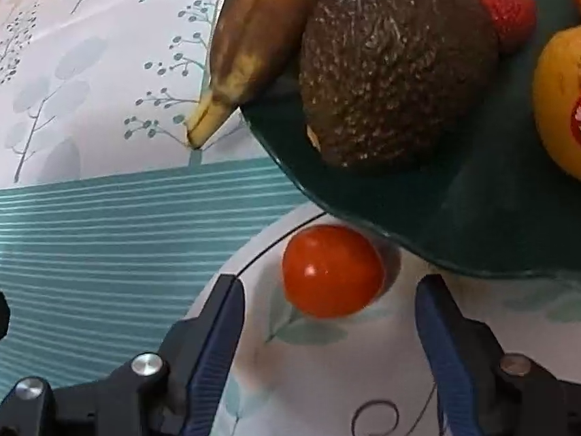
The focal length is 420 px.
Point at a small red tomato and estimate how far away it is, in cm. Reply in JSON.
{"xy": [333, 273], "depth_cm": 11.3}
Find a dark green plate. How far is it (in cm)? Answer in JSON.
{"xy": [492, 209], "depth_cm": 12.0}
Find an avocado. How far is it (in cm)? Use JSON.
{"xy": [397, 58], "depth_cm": 10.3}
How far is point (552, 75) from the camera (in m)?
0.105
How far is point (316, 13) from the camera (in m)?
0.118
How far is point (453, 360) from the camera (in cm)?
8.3
